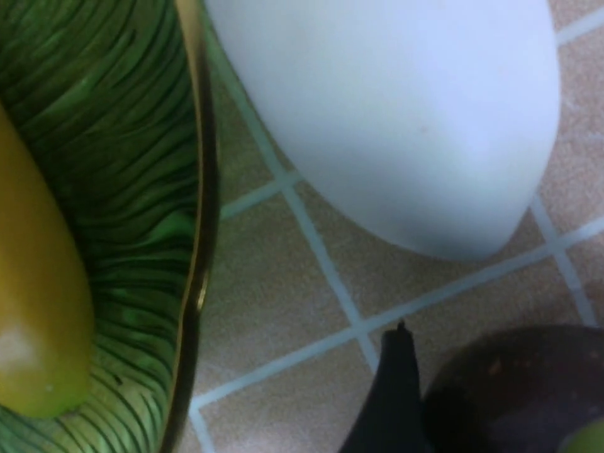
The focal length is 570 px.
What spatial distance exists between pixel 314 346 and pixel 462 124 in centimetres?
7.3

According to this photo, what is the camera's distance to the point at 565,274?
0.124 m

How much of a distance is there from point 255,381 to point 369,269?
0.040 metres

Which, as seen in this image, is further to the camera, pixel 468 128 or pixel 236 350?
pixel 236 350

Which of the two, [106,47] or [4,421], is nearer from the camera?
[106,47]

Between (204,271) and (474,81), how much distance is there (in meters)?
0.082

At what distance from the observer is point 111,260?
5.52 inches

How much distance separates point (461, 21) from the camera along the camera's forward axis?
0.078m

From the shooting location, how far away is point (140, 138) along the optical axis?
0.438 ft

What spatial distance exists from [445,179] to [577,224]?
0.053 metres

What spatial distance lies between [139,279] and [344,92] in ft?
0.264

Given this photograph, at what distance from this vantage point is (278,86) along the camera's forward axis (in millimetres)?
86

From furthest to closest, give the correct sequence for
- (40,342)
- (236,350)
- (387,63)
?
(236,350)
(40,342)
(387,63)

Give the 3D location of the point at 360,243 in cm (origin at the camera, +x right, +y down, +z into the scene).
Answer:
(1.3, 0.4, 13.1)

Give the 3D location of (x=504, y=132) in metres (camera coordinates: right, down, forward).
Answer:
(0.031, -0.014, 0.086)

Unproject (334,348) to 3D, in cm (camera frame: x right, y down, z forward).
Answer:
(0.8, 2.9, 13.6)

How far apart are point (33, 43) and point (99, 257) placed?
0.051 m

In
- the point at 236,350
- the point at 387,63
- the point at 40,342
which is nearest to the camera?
the point at 387,63

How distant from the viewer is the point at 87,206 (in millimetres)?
139

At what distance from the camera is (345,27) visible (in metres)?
0.077

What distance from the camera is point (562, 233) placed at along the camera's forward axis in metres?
0.122

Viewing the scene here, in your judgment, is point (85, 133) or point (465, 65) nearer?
point (465, 65)

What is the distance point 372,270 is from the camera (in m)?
0.132
